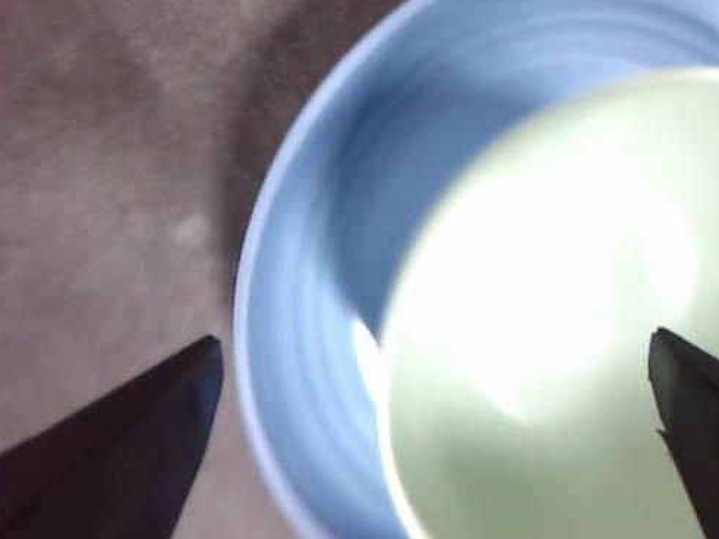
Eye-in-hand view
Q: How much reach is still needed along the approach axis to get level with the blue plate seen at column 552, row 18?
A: 0.076 m or so.
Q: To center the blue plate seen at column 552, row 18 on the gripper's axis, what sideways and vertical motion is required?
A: Shift 0.029 m right and 0.052 m up.
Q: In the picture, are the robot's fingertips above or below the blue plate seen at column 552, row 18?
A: The robot's fingertips appear below the blue plate seen at column 552, row 18 in the picture.
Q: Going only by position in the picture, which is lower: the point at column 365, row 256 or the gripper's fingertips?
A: In the picture, the gripper's fingertips appear lower than the point at column 365, row 256.
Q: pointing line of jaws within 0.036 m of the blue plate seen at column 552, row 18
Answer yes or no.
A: No.
